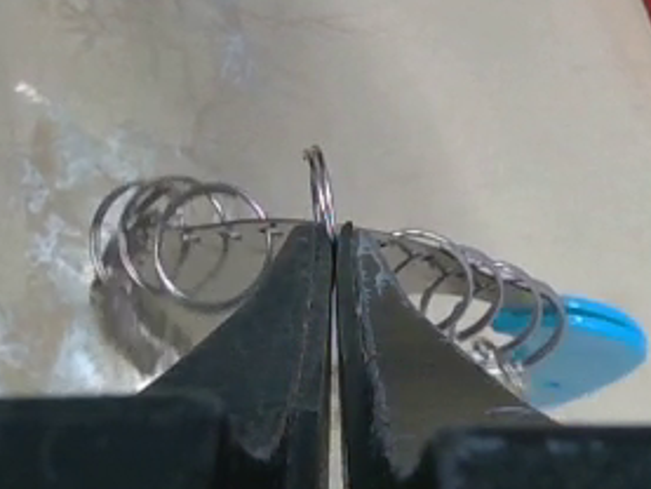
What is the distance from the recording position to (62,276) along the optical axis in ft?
1.136

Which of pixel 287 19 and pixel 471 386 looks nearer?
pixel 471 386

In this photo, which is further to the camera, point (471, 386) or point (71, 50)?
point (71, 50)

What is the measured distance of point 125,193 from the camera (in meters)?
0.356

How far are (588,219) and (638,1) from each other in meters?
0.115

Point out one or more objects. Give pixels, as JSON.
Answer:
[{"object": "light-blue curved segment", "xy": [588, 351]}]

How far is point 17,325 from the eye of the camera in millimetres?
340

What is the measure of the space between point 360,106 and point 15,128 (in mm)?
139

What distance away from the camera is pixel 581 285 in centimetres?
41.4

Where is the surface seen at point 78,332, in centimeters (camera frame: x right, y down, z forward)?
(-9.0, 3.2, 34.6)

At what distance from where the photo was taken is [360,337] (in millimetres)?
100

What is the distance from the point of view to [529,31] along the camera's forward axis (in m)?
0.419

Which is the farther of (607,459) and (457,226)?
(457,226)

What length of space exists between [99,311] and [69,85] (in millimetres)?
87

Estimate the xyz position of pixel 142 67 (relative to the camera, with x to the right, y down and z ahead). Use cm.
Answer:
(-7.3, -7.0, 36.2)

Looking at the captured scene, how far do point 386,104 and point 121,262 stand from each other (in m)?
0.129

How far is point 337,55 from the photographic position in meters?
0.388

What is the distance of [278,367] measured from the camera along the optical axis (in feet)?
0.299
